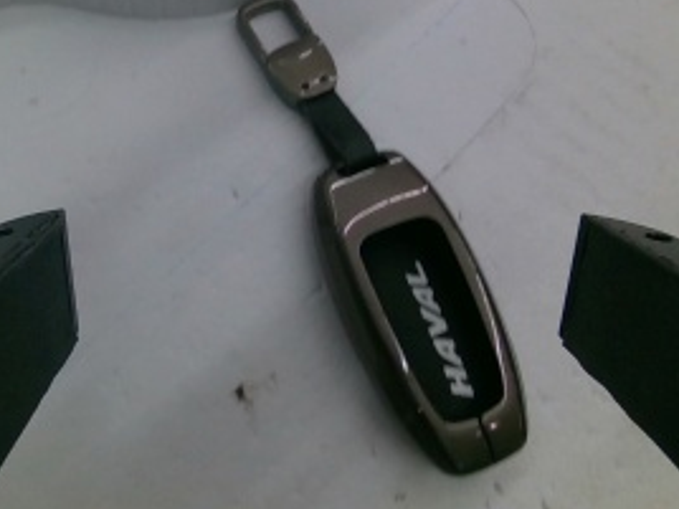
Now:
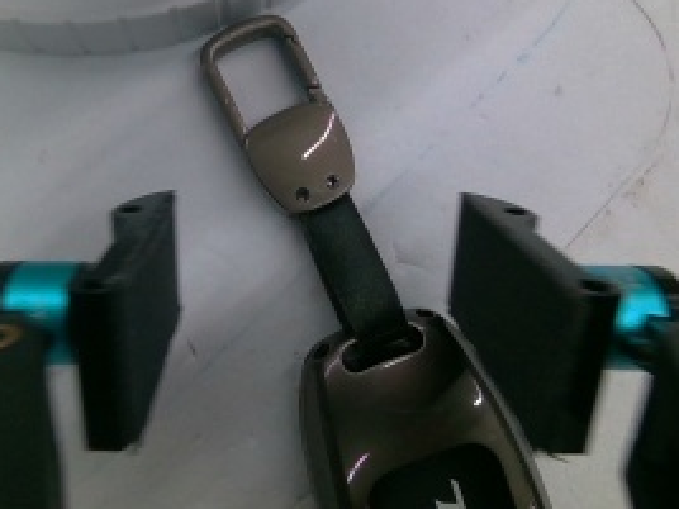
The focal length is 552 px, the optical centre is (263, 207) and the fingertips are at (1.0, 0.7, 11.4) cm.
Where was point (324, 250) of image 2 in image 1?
[322, 120]
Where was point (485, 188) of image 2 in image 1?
[422, 95]
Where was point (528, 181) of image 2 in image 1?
[449, 92]
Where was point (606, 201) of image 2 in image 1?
[502, 104]
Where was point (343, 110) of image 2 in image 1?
[327, 43]
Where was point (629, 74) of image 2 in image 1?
[507, 33]
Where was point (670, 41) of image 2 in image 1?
[529, 15]
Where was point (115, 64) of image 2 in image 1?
[182, 24]
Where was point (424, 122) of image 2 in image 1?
[380, 58]
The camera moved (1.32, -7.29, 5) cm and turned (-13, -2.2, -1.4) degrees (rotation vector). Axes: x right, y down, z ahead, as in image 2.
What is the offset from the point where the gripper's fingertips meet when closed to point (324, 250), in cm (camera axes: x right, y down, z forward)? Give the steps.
Same point in image 1: (322, 120)
Lens distortion: small
Without the rotation = (322, 120) rotated by (13, 2.2, 1.4) degrees = (352, -14)
Shift in y = -14 − 250 = -264 px
Pixels from centre = -14 − 207 = -221 px
Depth = (focal length × move down − pixels from centre × move ahead) / shift = (552 × (-7.29) − (-221) × 5) / (-264) = (-4024.08 − (-1105)) / (-264) = -2919.08 / (-264) = 11.1 cm
Right of the camera = (x − centre x) × depth / focal length = (324 − 263) × 11.1 / 552 = 1.2 cm
Down from the camera = (y − centre y) × depth / focal length = (250 − 207) × 11.1 / 552 = 0.9 cm
Offset = (right, down, depth) − fingertips = (1.2, 0.9, 11.1) − (1.0, 0.7, 11.4) = (0.2, 0.2, -0.3) cm
Would the fingertips close on that exact spot? yes
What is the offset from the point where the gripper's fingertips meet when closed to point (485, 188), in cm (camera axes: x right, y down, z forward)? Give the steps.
Same point in image 1: (422, 95)
Lens distortion: small
Without the rotation = (422, 95) rotated by (13, 2.2, 1.4) degrees = (463, -42)
Shift in y = -42 − 188 = -230 px
Pixels from centre = -42 − 207 = -249 px
Depth = (focal length × move down − pixels from centre × move ahead) / shift = (552 × (-7.29) − (-249) × 5) / (-230) = (-4024.08 − (-1245)) / (-230) = -2779.08 / (-230) = 12.1 cm
Right of the camera = (x − centre x) × depth / focal length = (485 − 263) × 12.1 / 552 = 4.9 cm
Down from the camera = (y − centre y) × depth / focal length = (188 − 207) × 12.1 / 552 = -0.4 cm
Offset = (right, down, depth) − fingertips = (4.9, -0.4, 12.1) − (1.0, 0.7, 11.4) = (3.9, -1.1, 0.7) cm
Would the fingertips close on that exact spot? maybe
